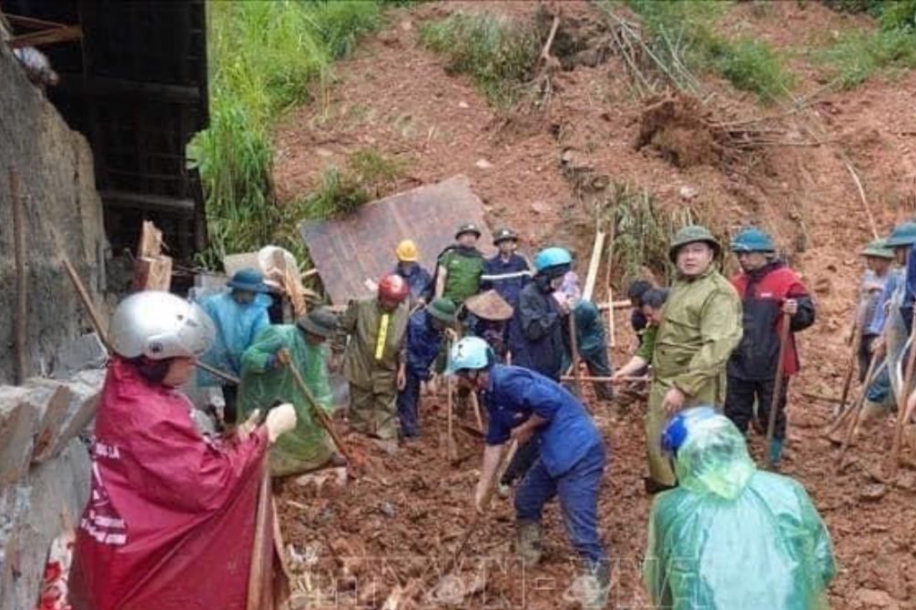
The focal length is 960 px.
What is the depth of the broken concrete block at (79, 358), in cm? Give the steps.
Edge pixels: (54, 361), (106, 348)
Physical span ≈ 32.5 cm
Span in the image = √((106 − 54)² + (361 − 348)²) = 54 px
Distance from the camera = focal length × physical span ÷ span in the image = 960 × 32.5 ÷ 54 = 577.8 cm
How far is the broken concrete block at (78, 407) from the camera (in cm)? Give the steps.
Edge pixels: (78, 372), (59, 454)
Physical span ≈ 39.2 cm
Span in the image = √((78 − 59)² + (454 − 372)²) = 84 px
Distance from the camera = focal length × physical span ÷ span in the image = 960 × 39.2 ÷ 84 = 448.0 cm
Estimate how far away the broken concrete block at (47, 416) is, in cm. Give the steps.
Edge pixels: (35, 379), (39, 463)
Physical span ≈ 35.7 cm
Span in the image = √((39 − 35)² + (463 − 379)²) = 84 px
Distance from the camera = focal length × physical span ÷ span in the image = 960 × 35.7 ÷ 84 = 408.0 cm
